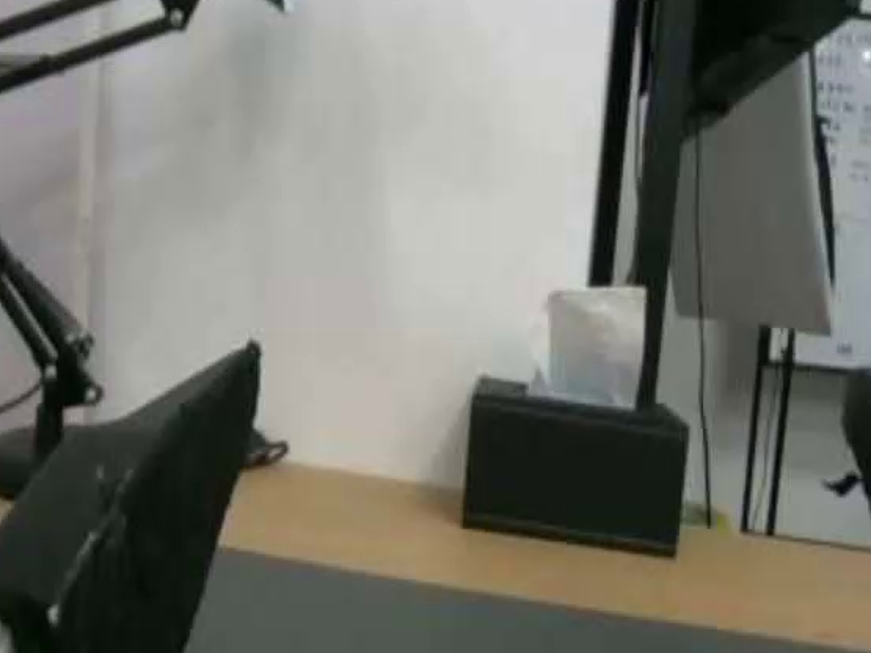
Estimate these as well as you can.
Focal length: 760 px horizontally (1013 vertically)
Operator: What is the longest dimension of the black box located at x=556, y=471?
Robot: 0.197 metres
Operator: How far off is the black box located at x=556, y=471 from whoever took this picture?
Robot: 0.697 metres
